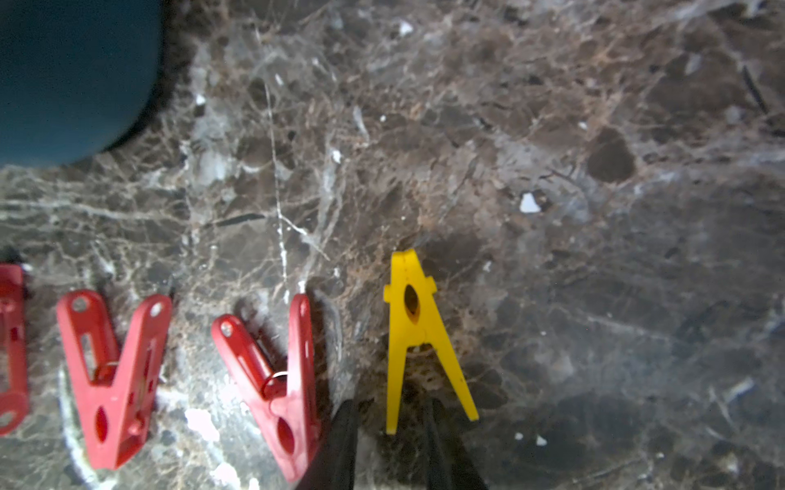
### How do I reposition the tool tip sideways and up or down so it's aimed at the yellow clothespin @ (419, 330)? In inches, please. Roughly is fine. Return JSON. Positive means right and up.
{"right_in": 0, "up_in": 1}

